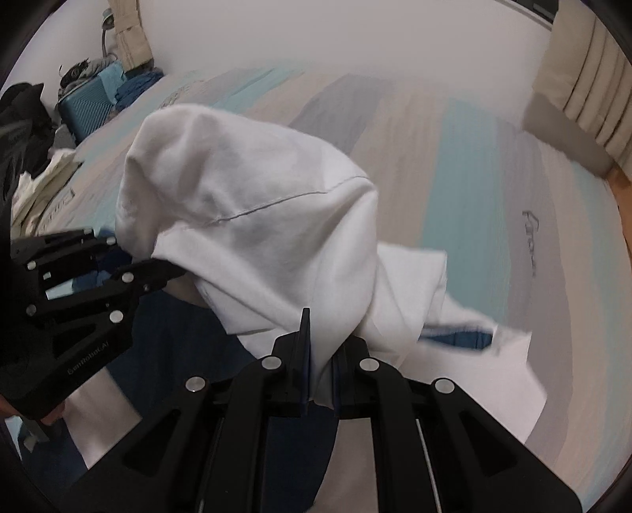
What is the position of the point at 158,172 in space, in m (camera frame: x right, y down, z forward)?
(-0.072, -0.038, 0.086)

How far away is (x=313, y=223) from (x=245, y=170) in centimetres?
3.4

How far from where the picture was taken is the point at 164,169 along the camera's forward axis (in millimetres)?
86

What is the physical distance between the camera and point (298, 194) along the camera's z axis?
0.09 meters

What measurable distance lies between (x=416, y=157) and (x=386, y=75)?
0.38 meters

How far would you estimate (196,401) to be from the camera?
5.2 centimetres

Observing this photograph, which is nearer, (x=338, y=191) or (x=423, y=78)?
(x=338, y=191)

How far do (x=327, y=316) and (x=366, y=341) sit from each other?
22 mm

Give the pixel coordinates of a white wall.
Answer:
(316,28)

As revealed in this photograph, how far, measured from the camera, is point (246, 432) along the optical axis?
0.04 metres

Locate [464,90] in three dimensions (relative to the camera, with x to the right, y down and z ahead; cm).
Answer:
(38.3, -45.0, 45.7)

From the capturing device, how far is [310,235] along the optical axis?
3.57 inches

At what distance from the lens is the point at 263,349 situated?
0.12 meters

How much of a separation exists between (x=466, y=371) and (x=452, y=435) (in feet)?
0.51

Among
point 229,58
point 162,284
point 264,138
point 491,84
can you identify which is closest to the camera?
point 264,138

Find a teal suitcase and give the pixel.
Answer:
[89,106]

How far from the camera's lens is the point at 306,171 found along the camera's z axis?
0.09 metres

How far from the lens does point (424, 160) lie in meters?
0.34

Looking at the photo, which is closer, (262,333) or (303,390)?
(303,390)
